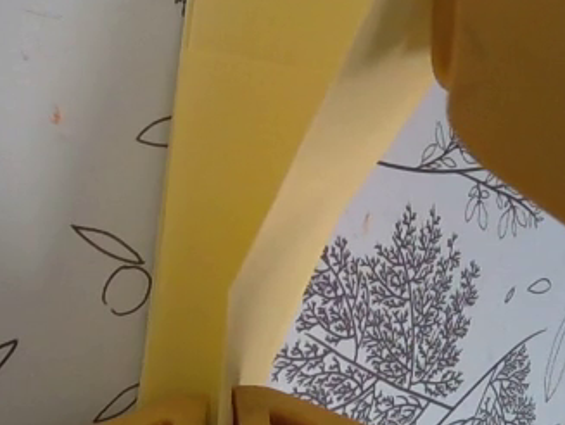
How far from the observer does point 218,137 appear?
8.7 centimetres

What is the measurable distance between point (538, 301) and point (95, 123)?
0.110m

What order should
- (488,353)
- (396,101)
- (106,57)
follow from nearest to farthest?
(106,57) < (396,101) < (488,353)

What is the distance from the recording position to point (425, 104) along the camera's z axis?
0.394ft

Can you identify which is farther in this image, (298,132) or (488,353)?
(488,353)

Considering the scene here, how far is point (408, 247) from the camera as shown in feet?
0.400

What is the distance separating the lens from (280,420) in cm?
8.4

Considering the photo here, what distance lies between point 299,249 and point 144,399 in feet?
0.100

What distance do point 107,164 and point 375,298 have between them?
2.19 inches

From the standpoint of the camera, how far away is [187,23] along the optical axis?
0.281ft

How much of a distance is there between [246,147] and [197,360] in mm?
29

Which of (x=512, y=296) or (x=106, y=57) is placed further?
(x=512, y=296)

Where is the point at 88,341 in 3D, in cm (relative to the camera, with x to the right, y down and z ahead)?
(-2.4, 1.6, 8.4)

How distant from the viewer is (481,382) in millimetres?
143

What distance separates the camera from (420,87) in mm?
109

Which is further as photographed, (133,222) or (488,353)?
(488,353)

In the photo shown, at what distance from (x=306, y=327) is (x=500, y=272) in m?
0.052

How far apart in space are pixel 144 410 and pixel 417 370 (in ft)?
0.202

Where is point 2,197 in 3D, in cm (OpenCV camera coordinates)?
(-3.2, -0.2, 7.4)

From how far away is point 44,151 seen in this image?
7.6 centimetres

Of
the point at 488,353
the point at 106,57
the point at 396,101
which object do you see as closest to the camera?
the point at 106,57

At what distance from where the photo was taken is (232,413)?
85 mm

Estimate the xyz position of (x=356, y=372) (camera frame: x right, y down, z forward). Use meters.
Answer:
(0.012, 0.027, 0.118)
